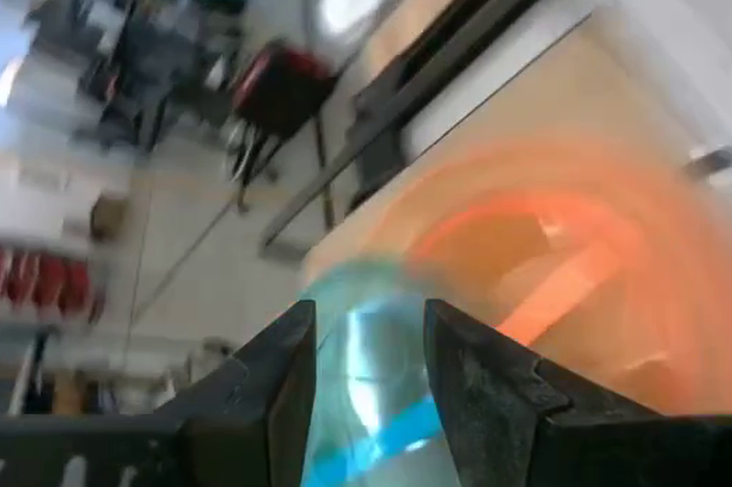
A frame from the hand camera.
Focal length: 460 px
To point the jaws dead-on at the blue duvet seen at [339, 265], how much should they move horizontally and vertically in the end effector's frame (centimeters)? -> This photo doesn't show any blue duvet.
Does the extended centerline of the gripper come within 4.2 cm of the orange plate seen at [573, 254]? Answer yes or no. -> No.
